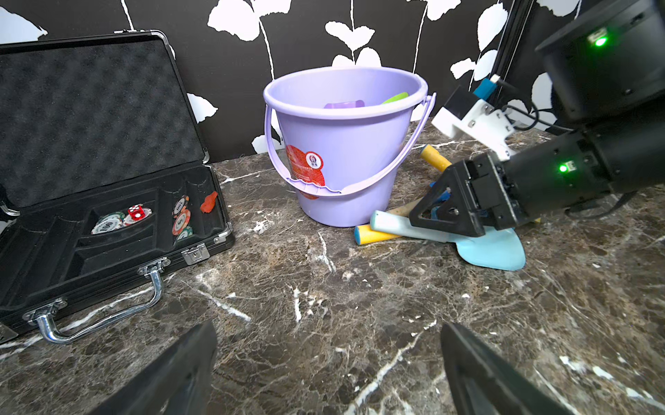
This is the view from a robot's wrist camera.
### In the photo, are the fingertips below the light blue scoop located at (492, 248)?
Yes

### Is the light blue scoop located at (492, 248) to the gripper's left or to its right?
Right

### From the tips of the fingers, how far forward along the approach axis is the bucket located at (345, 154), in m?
0.198m

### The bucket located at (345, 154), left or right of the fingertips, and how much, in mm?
21mm to the right

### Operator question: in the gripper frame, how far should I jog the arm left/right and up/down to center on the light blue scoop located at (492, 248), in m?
0.219m to the right; 0.103m down

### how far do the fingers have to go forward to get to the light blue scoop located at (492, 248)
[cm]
18.6cm

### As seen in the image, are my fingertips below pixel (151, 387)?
No

